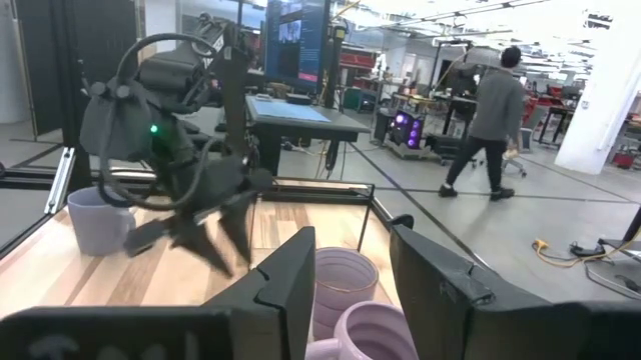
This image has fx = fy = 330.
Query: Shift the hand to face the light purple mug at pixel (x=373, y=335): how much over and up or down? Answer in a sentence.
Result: Before approaching the light purple mug at pixel (x=373, y=335), the arm must first move 40 millimetres right and 199 millimetres down.
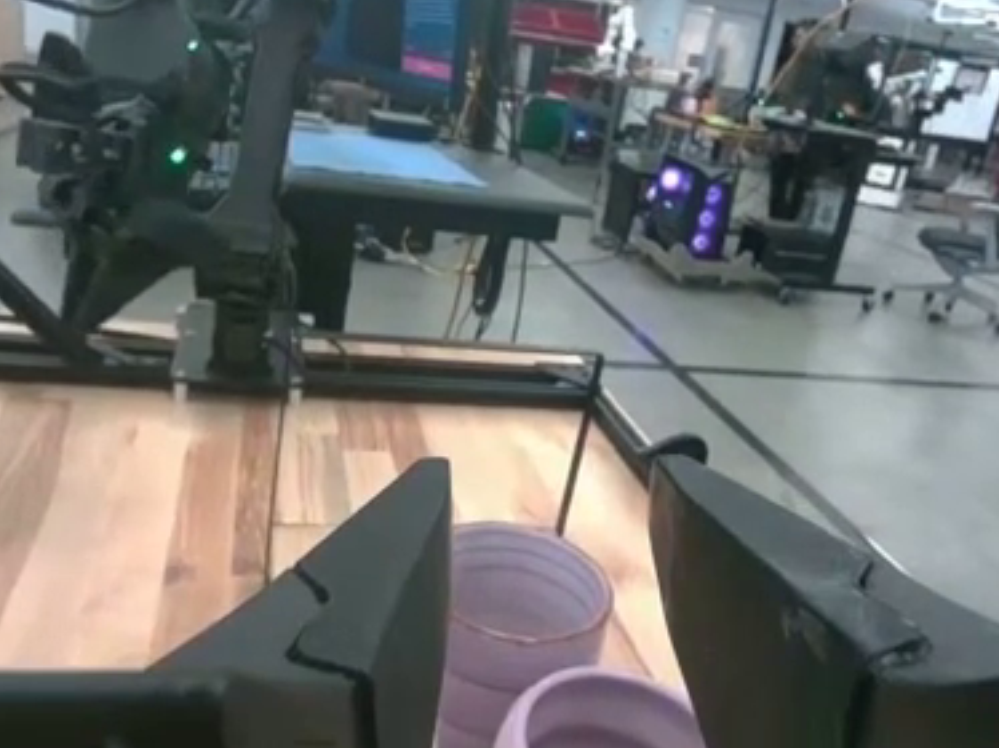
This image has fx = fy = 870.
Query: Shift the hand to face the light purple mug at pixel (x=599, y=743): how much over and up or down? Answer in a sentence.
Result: Before approaching the light purple mug at pixel (x=599, y=743), the arm must first move 38 millimetres right and 196 millimetres down.
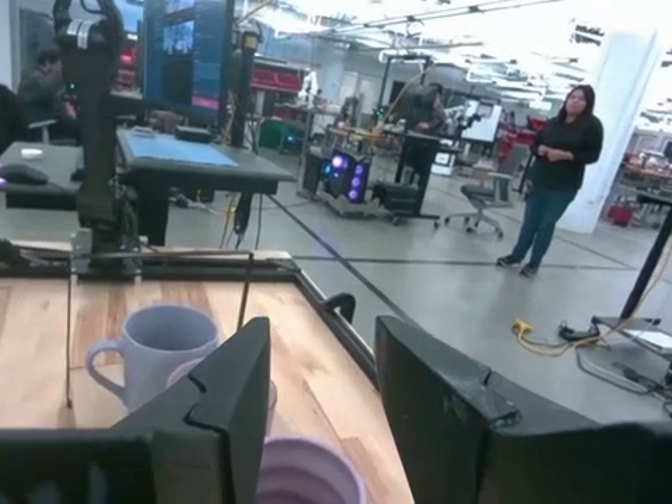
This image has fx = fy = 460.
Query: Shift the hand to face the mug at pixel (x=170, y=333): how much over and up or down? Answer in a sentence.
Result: Before approaching the mug at pixel (x=170, y=333), the arm must first move 121 millimetres left and 181 millimetres down.
